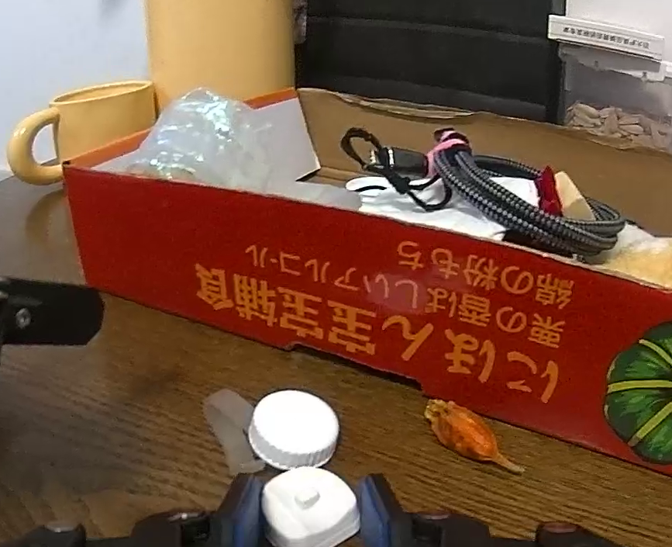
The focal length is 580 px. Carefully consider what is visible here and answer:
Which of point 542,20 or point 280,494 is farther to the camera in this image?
point 542,20

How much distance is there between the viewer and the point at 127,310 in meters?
0.274

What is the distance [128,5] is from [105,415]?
2.637 feet

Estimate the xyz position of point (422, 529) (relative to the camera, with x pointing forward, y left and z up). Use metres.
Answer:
(0.093, -0.016, -0.044)

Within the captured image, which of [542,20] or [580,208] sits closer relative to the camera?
[580,208]

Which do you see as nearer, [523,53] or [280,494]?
[280,494]

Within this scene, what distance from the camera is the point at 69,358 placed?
9.37 inches

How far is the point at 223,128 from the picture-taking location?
242 mm

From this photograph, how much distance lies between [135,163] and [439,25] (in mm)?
381

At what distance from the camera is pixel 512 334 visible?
0.185m

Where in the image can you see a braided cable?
(524,211)

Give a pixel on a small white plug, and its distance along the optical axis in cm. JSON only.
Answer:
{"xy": [310, 526], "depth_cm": 13.3}

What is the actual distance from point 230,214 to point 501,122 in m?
0.233

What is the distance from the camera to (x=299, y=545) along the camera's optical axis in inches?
5.31

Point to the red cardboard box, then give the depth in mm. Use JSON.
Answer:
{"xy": [387, 305], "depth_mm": 205}

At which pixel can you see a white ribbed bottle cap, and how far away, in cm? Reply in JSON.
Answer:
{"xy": [294, 427], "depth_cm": 18.1}

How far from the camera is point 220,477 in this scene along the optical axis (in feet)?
0.584

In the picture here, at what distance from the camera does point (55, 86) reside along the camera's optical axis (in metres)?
0.946

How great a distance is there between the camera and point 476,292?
0.606ft

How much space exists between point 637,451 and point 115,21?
923 mm

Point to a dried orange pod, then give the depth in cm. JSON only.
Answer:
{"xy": [465, 434], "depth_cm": 18.5}

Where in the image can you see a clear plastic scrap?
[232,421]

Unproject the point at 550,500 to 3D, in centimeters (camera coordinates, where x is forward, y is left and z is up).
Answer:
(16.9, -7.1, -7.2)
